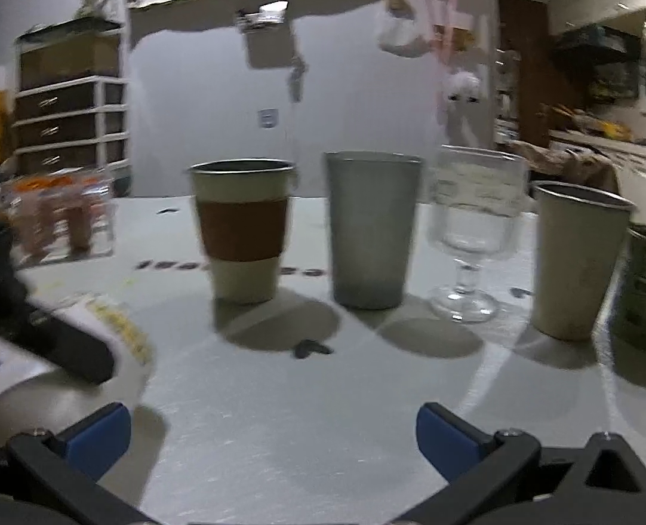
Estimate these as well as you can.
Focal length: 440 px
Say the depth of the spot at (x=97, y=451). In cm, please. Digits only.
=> 9.5
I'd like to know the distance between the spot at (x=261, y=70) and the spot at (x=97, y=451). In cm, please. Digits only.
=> 128.9
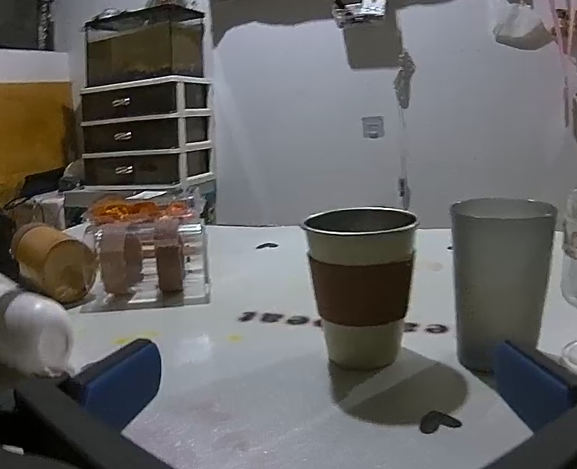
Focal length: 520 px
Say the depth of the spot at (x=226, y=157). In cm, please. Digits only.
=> 148.7
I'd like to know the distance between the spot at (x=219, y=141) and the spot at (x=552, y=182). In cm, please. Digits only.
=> 92.2
